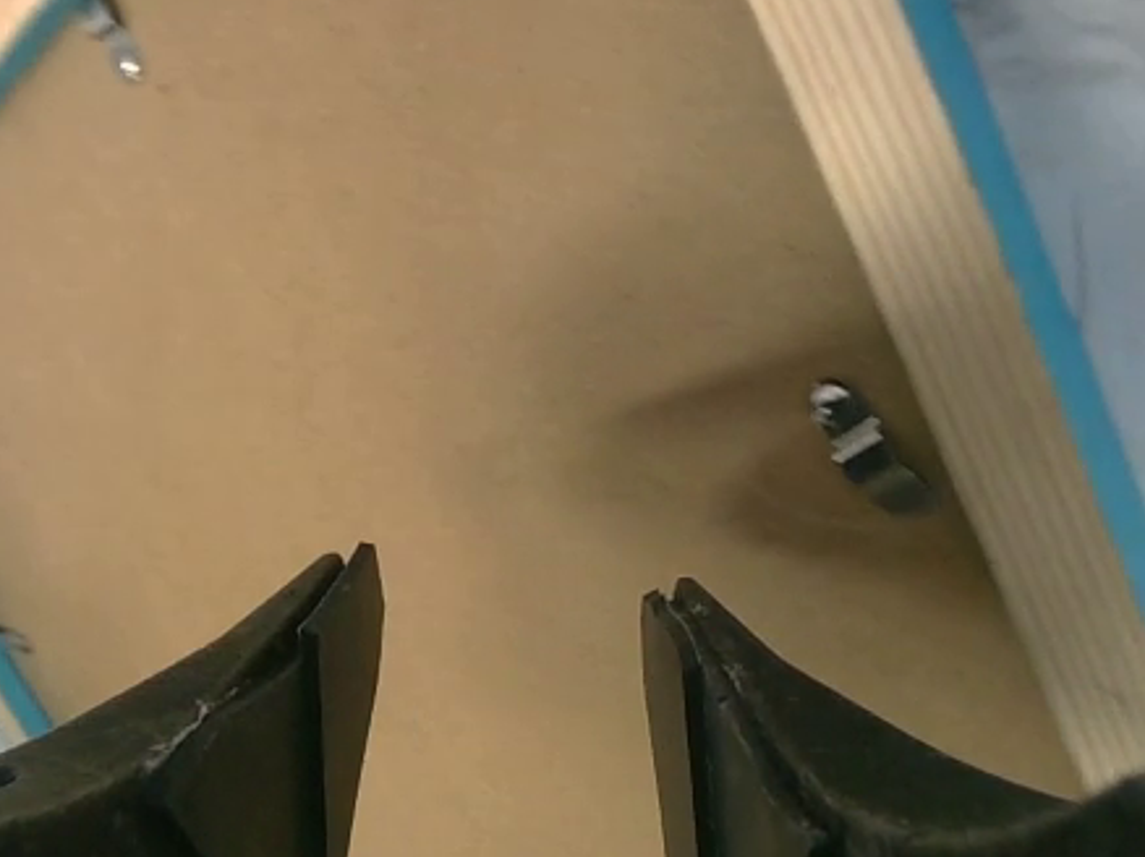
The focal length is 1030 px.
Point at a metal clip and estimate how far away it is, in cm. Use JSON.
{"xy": [861, 448], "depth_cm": 14.3}
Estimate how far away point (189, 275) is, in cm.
20.2
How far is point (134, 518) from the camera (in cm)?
25.3
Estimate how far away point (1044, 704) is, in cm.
14.6
